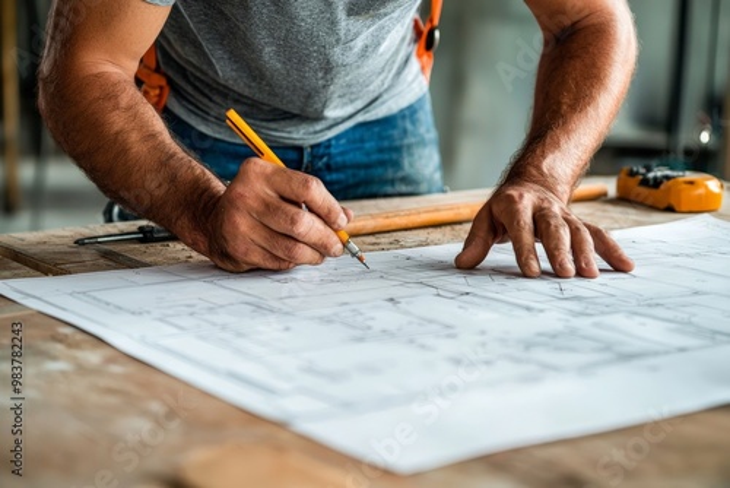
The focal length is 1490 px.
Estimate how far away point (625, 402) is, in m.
1.00
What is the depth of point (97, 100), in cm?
137.3
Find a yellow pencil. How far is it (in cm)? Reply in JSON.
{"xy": [276, 161], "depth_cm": 131.2}
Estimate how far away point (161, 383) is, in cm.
102.6
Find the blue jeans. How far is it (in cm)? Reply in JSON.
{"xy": [346, 155], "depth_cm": 176.8}
